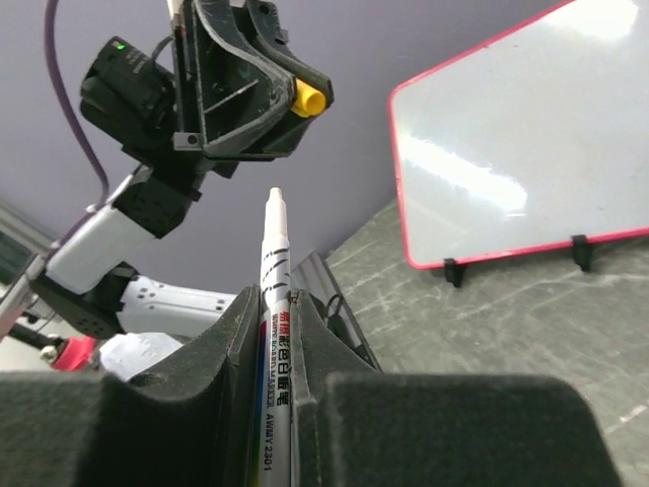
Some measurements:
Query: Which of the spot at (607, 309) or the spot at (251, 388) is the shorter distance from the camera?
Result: The spot at (251, 388)
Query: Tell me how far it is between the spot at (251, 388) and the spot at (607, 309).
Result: 455 millimeters
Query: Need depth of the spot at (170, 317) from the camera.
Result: 540 millimeters
